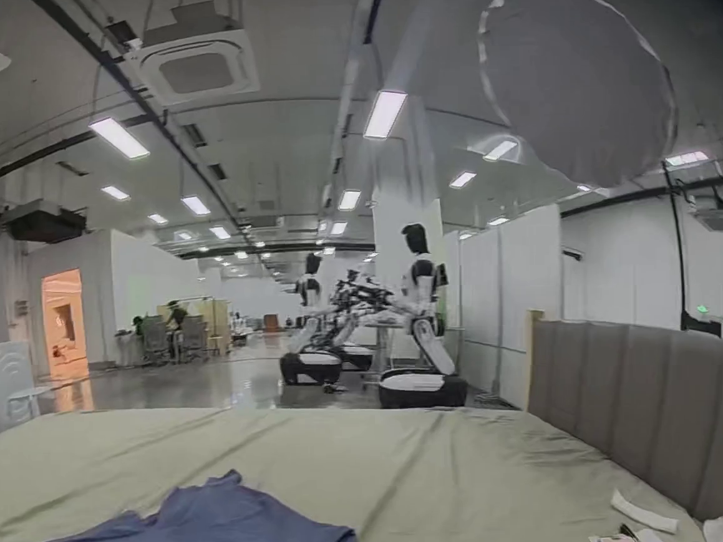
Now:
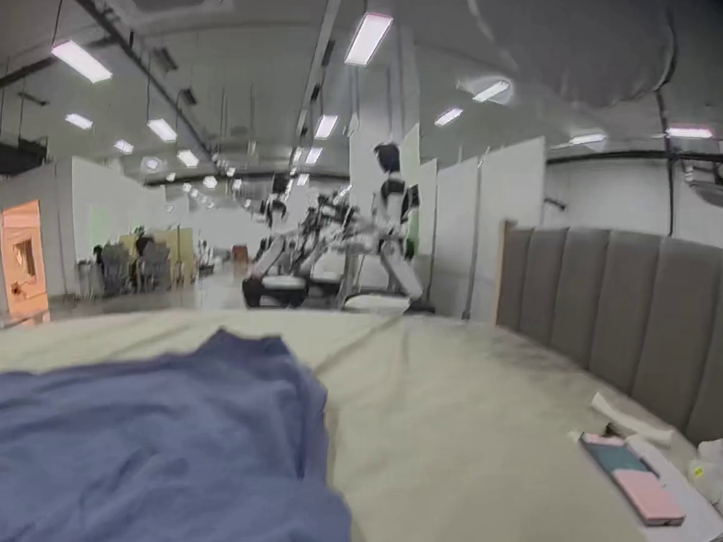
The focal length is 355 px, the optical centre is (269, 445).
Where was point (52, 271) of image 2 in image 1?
[92, 338]
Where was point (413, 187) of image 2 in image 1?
[440, 266]
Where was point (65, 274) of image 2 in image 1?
[105, 341]
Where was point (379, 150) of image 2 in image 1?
[406, 231]
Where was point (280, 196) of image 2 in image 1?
[313, 276]
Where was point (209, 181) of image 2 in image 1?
[240, 253]
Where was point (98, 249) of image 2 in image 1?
[138, 320]
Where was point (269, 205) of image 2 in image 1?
[304, 284]
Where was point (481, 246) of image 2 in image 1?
[506, 317]
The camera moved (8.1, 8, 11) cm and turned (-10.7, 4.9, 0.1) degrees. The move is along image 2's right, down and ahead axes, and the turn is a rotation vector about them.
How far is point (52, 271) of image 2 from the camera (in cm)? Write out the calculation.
Match in image 1: (92, 338)
Lens distortion: too large to triangulate
Depth by eye ~ 608.6 cm
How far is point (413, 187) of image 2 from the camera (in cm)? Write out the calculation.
Match in image 1: (440, 266)
Lens distortion: too large to triangulate
Depth by eye ~ 197.3 cm
